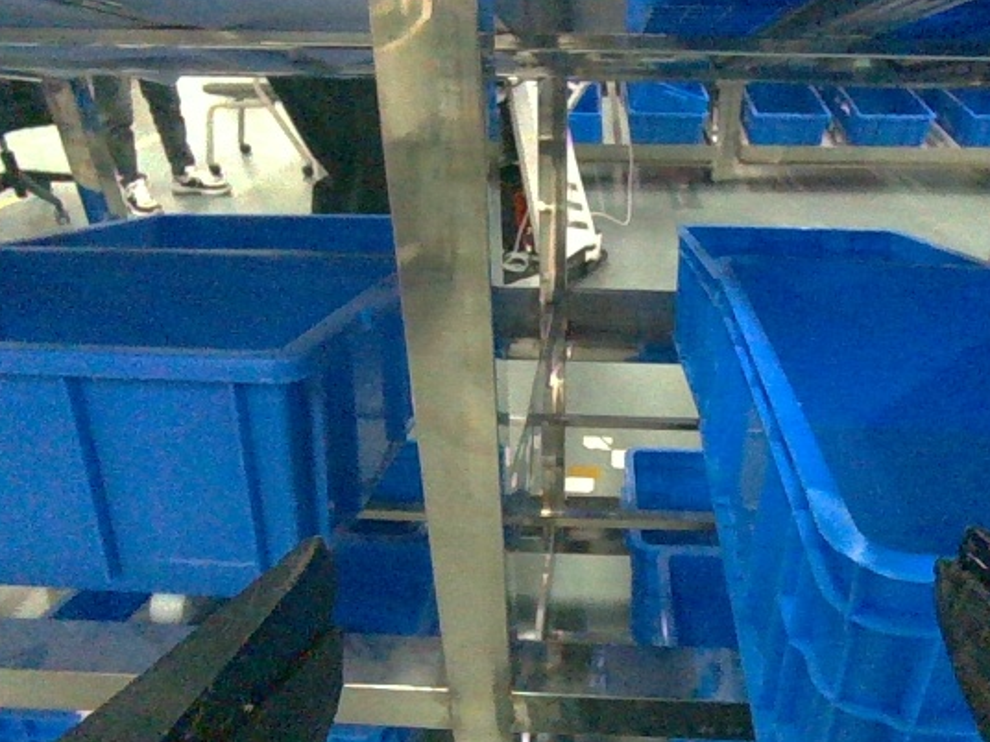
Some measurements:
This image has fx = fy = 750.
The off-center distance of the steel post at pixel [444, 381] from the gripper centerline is 6.8 cm left.
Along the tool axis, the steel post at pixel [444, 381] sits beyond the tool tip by 20.8 cm.
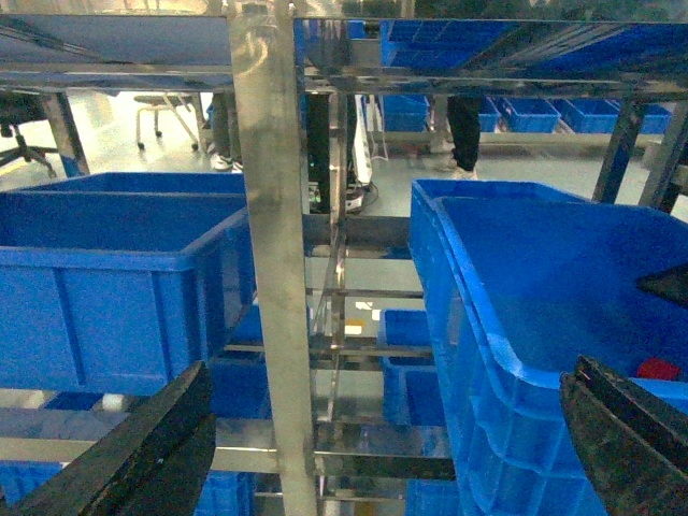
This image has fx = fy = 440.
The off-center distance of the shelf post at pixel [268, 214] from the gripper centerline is 6.8 cm left.
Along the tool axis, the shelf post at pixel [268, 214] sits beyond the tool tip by 20.8 cm.
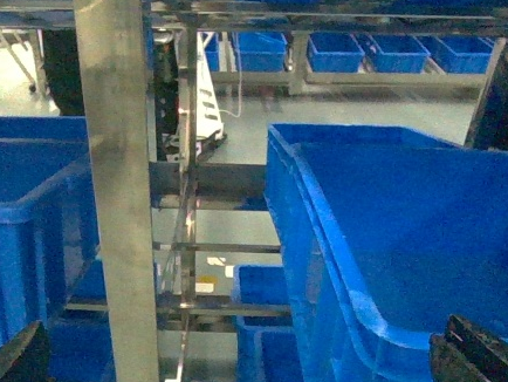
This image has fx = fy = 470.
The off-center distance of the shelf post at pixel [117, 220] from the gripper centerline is 6.8 cm left.
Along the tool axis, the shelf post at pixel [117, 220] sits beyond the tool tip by 20.8 cm.
